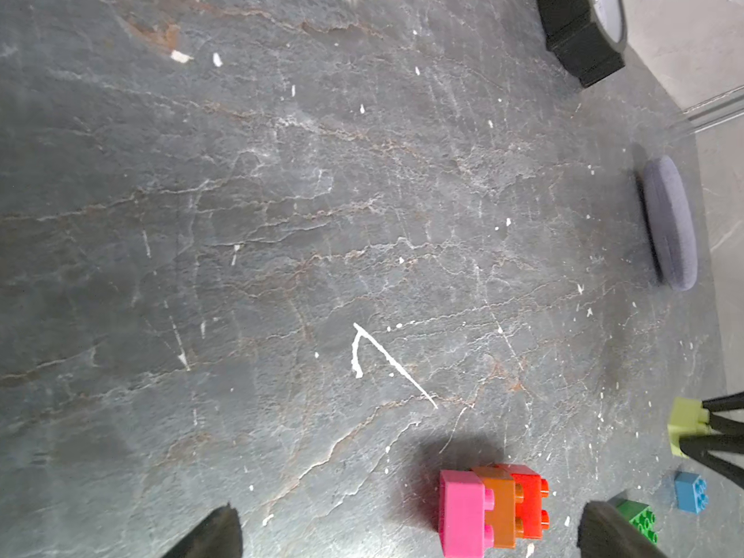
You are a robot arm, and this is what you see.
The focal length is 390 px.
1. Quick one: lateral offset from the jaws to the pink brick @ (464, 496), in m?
Right: 0.026 metres.
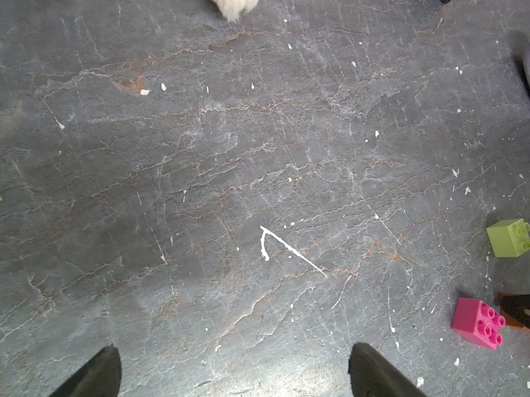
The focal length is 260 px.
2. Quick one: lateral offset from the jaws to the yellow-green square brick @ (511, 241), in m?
Right: 0.289 metres.
